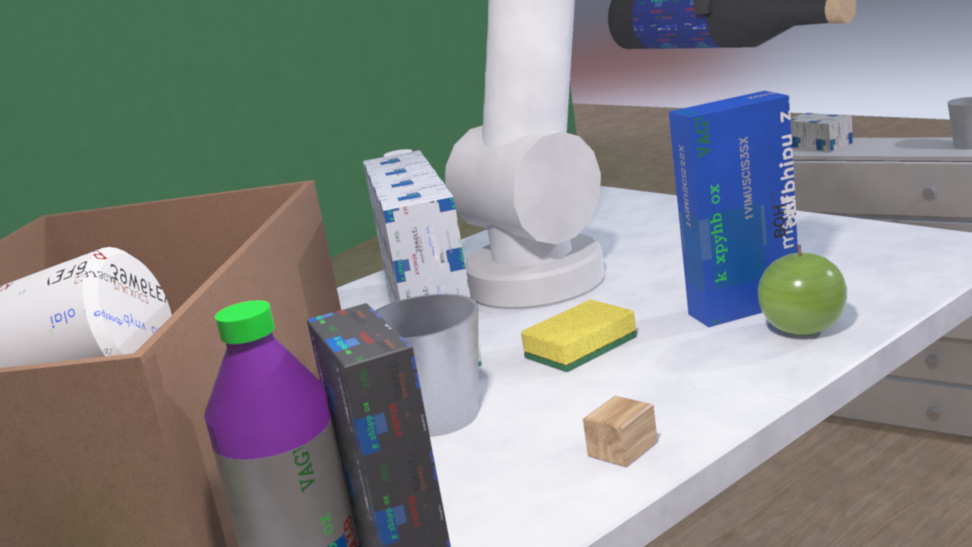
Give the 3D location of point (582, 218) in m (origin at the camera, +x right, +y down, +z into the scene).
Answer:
(0.095, -0.054, 1.011)

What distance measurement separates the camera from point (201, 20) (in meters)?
3.80

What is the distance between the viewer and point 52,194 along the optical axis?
3.38 meters

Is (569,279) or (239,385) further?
(569,279)

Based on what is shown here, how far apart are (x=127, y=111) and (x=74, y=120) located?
207mm

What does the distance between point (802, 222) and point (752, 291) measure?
0.26m

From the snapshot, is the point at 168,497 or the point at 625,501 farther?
the point at 625,501

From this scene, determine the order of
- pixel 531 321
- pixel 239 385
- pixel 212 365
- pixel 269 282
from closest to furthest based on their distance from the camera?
pixel 239 385 < pixel 212 365 < pixel 269 282 < pixel 531 321

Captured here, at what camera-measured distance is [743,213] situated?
0.87 meters

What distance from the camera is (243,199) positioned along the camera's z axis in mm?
914

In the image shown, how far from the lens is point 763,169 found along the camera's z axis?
0.87m

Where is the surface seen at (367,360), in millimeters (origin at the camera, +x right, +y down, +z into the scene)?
(-61, 44, 524)

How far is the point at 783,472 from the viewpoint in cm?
229.5

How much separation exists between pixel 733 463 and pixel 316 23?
151.27 inches

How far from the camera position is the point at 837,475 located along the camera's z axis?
7.392 feet

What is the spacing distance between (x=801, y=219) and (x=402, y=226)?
0.51 meters

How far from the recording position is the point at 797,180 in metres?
2.32
